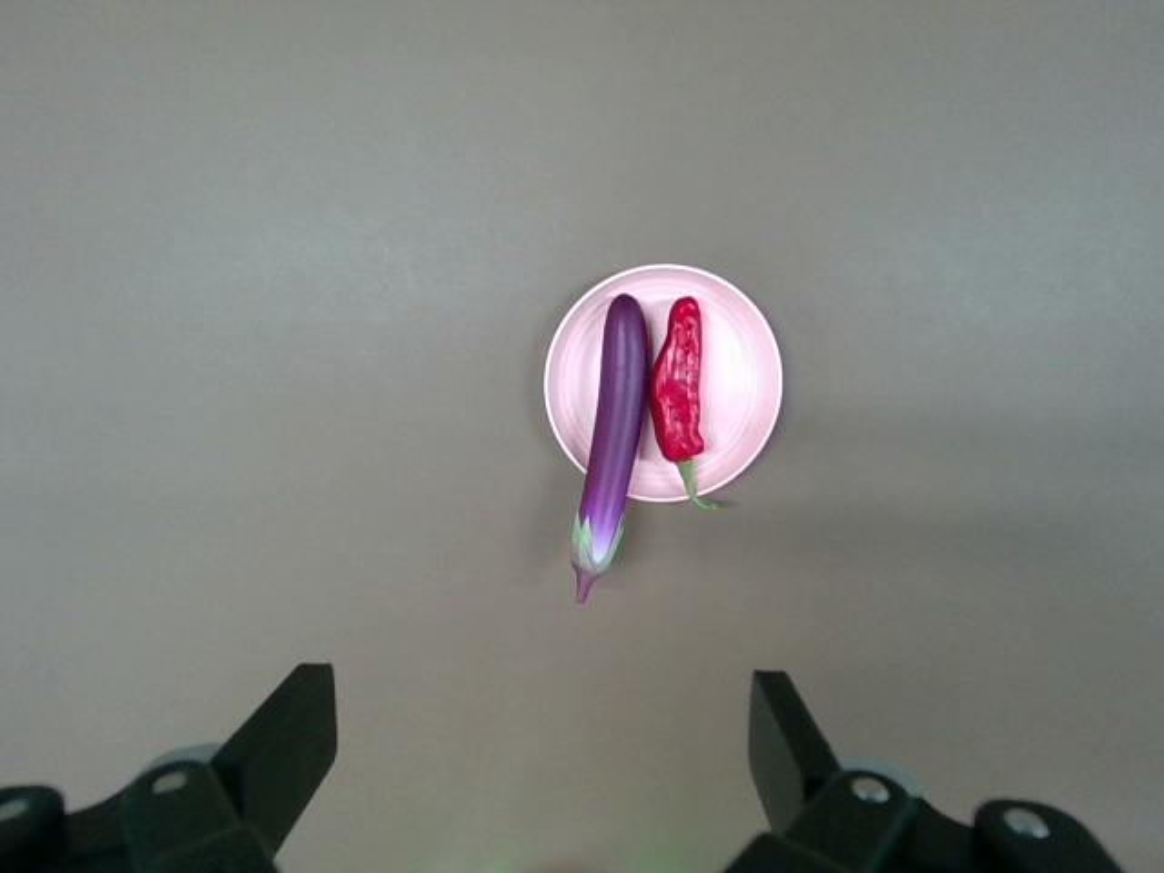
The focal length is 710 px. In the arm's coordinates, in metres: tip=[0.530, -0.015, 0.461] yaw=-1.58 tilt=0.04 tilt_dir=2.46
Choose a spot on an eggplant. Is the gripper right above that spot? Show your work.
Eggplant: at (601, 519)
Going straight down, the gripper lands at: (589, 459)
Offset right in the picture ~ 0.008 m
Offset up in the picture ~ -0.044 m
Picture right, in the arm's axes = (cos(yaw), sin(yaw)) = (cos(-1.58), sin(-1.58)) = (-0.009, -1.000)
Picture up, in the arm's axes = (-sin(yaw), cos(yaw)) = (1.000, -0.009)
Move = offset right * picture right + offset up * picture up = 0.008 * (-0.009, -1.000) + (-0.044) * (1.000, -0.009) = (-0.044, -0.008) m
Target = tip + move = (0.530, -0.015) + (-0.044, -0.008) = (0.486, -0.023) m
Distance to move = sqrt((-0.044)**2 + (-0.008)**2) = 0.045 m
Lined up (within 0.02 m)? 0.045 >= 0.02, so no
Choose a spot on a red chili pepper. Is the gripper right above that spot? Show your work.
Red chili pepper: at (681, 355)
Going straight down, the gripper lands at: (589, 459)
Offset right in the picture ~ 0.074 m
Offset up in the picture ~ 0.084 m
Picture right, in the arm's axes = (cos(yaw), sin(yaw)) = (cos(-1.58), sin(-1.58)) = (-0.009, -1.000)
Picture up, in the arm's axes = (-sin(yaw), cos(yaw)) = (1.000, -0.009)
Move = offset right * picture right + offset up * picture up = 0.074 * (-0.009, -1.000) + 0.084 * (1.000, -0.009) = (0.083, -0.075) m
Target = tip + move = (0.530, -0.015) + (0.083, -0.075) = (0.613, -0.090) m
Distance to move = sqrt(0.083**2 + (-0.075)**2) = 0.112 m
Lined up (within 0.02 m)? 0.112 >= 0.02, so no
